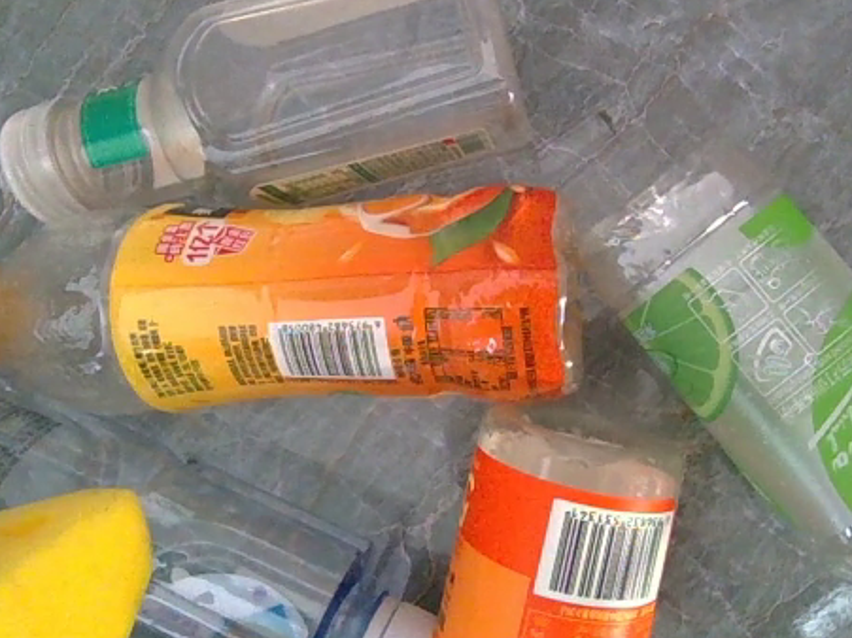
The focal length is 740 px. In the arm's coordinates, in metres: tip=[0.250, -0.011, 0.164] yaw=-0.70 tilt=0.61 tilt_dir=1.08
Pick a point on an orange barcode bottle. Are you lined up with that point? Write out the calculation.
Orange barcode bottle: at (548, 608)
Going straight down, the gripper lands at: (569, 438)
Error right in the picture ~ -0.005 m
Error up in the picture ~ -0.039 m
Picture right, in the arm's axes = (cos(yaw), sin(yaw)) = (cos(-0.70), sin(-0.70)) = (0.765, -0.644)
Picture up, in the arm's axes = (-sin(yaw), cos(yaw)) = (0.644, 0.765)
Move = error right * picture right + error up * picture up = -0.005 * (0.765, -0.644) + (-0.039) * (0.644, 0.765) = (-0.029, -0.027) m
Target = tip + move = (0.250, -0.011) + (-0.029, -0.027) = (0.221, -0.038) m
Length of the move = sqrt((-0.029)**2 + (-0.027)**2) = 0.040 m
Lined up (within 0.02 m)? 0.040 >= 0.02, so no
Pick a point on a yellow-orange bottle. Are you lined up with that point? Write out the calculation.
Yellow-orange bottle: at (174, 310)
Going straight down, the gripper lands at: (569, 438)
Error right in the picture ~ -0.105 m
Error up in the picture ~ 0.033 m
Picture right, in the arm's axes = (cos(yaw), sin(yaw)) = (cos(-0.70), sin(-0.70)) = (0.765, -0.644)
Picture up, in the arm's axes = (-sin(yaw), cos(yaw)) = (0.644, 0.765)
Move = error right * picture right + error up * picture up = -0.105 * (0.765, -0.644) + 0.033 * (0.644, 0.765) = (-0.059, 0.093) m
Target = tip + move = (0.250, -0.011) + (-0.059, 0.093) = (0.191, 0.082) m
Length of the move = sqrt((-0.059)**2 + 0.093**2) = 0.110 m
Lined up (within 0.02 m)? 0.110 >= 0.02, so no
